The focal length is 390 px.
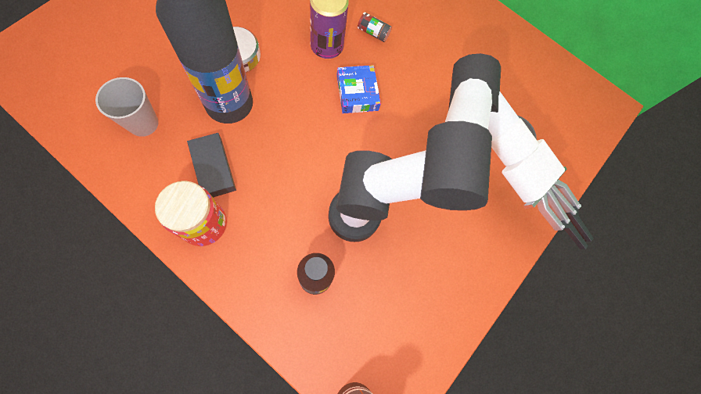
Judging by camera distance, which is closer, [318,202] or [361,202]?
[361,202]

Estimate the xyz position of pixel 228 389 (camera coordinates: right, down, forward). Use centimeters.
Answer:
(-42.0, 66.6, 134.4)

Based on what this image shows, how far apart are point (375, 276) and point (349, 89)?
342mm

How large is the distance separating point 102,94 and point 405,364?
0.644 metres

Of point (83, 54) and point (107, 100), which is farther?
point (83, 54)

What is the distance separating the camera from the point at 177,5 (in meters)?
0.461

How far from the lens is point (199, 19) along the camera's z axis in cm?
47.7

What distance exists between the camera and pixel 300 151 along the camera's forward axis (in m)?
0.705

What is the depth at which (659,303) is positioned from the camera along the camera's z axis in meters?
1.576

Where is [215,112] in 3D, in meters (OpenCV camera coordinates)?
(-0.233, -0.146, 0.670)

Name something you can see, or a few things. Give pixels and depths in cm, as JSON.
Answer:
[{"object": "can", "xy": [328, 26], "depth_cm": 67.8}, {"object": "bottle", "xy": [315, 273], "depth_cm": 51.3}, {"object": "box", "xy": [358, 89], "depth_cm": 72.2}, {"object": "cup", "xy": [125, 102], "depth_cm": 66.3}]

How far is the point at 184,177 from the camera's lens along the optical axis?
0.671 m

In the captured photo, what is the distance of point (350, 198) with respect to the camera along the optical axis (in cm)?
48.3

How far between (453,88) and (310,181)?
0.286 metres

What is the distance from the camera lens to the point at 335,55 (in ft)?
2.493

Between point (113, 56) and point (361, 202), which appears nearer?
point (361, 202)

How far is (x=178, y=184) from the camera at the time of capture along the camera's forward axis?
21.54 inches

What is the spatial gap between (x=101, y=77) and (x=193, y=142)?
233mm
